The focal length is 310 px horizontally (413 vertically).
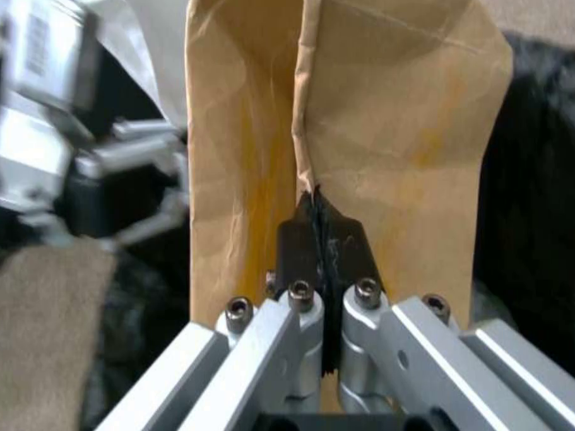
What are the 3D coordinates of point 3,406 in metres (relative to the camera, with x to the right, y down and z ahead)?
(-0.599, 0.303, 0.648)

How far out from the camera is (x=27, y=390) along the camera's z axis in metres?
0.648

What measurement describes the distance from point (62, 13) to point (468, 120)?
21.6cm

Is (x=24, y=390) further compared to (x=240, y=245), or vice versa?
(x=24, y=390)

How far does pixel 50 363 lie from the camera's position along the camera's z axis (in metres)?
0.657

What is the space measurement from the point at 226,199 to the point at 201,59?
0.157 ft

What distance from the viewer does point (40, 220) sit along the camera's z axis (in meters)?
0.167

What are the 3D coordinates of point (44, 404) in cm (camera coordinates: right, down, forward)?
(-49.6, 28.9, 62.4)

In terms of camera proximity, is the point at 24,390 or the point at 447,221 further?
the point at 24,390

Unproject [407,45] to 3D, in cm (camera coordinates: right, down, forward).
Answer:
(5.7, -6.1, 14.7)

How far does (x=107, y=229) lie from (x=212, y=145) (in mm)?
82

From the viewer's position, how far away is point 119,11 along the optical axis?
384 mm

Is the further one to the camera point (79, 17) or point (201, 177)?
point (79, 17)

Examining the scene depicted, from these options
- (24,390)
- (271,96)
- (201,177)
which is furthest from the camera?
(24,390)

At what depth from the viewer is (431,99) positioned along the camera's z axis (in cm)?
15.4

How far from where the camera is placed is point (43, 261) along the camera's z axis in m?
0.767

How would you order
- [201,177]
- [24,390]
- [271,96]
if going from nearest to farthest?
[201,177], [271,96], [24,390]

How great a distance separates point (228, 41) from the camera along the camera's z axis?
143mm

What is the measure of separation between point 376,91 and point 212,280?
0.105m

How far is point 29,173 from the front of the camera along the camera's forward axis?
163 mm

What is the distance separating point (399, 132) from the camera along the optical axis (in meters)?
0.158

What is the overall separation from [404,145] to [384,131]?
1.2 centimetres
